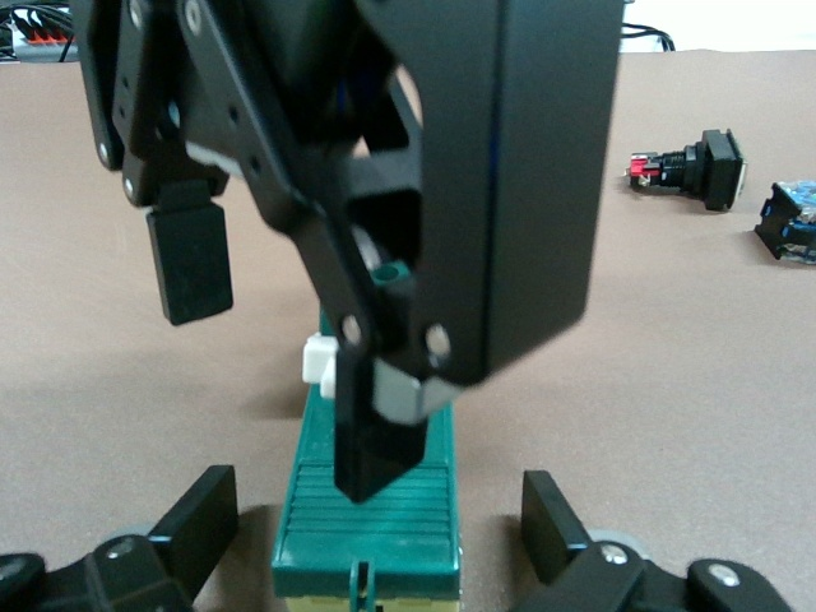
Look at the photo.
Seen from the hand camera, aiming at the slider at pixel 320,362 calls for a shift up.
In this image, the slider at pixel 320,362 sits on the gripper's left.
